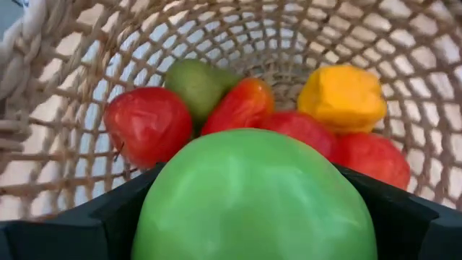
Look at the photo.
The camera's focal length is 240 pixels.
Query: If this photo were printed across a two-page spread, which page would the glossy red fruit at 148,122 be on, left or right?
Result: left
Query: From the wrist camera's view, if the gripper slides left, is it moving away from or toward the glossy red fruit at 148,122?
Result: toward
